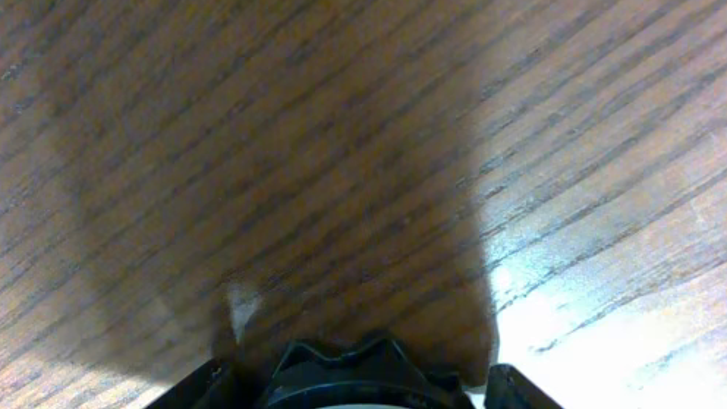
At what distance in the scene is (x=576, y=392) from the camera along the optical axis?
0.328 ft

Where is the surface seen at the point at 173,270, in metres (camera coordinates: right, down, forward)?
(-0.035, 0.012, 0.086)

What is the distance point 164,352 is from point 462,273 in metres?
0.060

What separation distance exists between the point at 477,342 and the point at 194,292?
0.056 metres

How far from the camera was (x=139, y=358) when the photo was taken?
0.092 m

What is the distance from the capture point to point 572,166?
3.23 inches

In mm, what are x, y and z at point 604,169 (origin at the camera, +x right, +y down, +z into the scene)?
(42, -6, 82)

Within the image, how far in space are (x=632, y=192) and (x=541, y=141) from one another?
20 mm

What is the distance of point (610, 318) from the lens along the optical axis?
3.69 inches

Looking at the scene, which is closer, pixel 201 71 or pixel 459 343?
pixel 201 71

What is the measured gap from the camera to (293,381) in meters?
0.083

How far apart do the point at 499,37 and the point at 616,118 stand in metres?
0.024

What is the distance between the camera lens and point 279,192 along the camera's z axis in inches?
3.20

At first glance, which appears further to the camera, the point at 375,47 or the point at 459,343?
the point at 459,343

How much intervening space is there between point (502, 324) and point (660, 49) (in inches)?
2.15

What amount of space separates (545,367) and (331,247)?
0.171 feet

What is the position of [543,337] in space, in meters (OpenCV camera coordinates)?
(0.036, 0.027, 0.095)

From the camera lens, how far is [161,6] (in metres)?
0.071

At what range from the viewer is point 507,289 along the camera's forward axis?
0.090 metres

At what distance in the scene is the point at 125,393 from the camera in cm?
9.5
